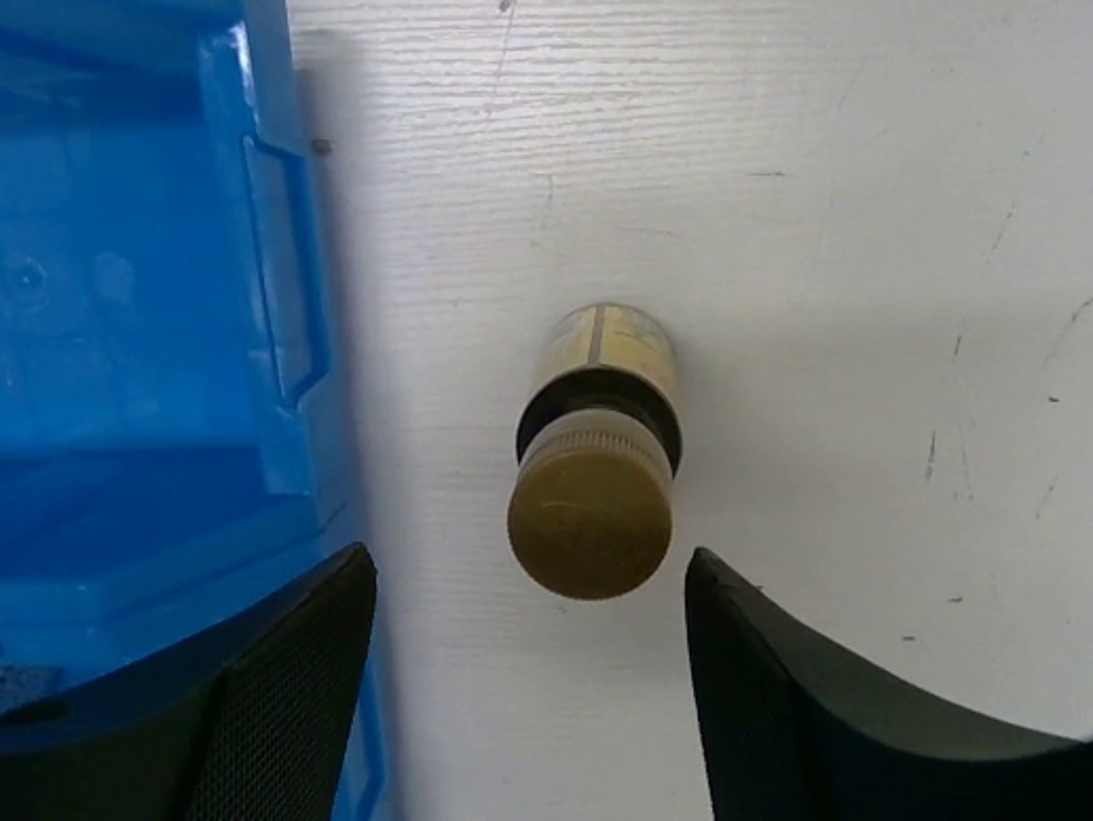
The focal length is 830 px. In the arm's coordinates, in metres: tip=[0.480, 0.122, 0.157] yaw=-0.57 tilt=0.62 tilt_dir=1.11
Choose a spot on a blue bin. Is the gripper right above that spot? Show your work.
Blue bin: pixel (119, 420)
Spot straight below the gripper: (527, 561)
Offset right in the picture ≈ -0.166 m
Offset up in the picture ≈ -0.008 m (measured parallel to the ground, though from here the point appears above the landing spot)
Picture right, in the arm's axes = (cos(yaw), sin(yaw)) = (cos(-0.57), sin(-0.57)) = (0.842, -0.540)
Picture up, in the arm's axes = (-sin(yaw), cos(yaw)) = (0.540, 0.842)
Move = offset right × picture right + offset up × picture up = -0.166 × (0.842, -0.540) + (-0.008) × (0.540, 0.842) = (-0.144, 0.083) m
New position = tip + move = (0.480, 0.122) + (-0.144, 0.083) = (0.336, 0.205) m
Distance to move = √((-0.144)² + 0.083²) = 0.166 m
Lined up (within 0.02 m)? 0.166 ≥ 0.02, so no
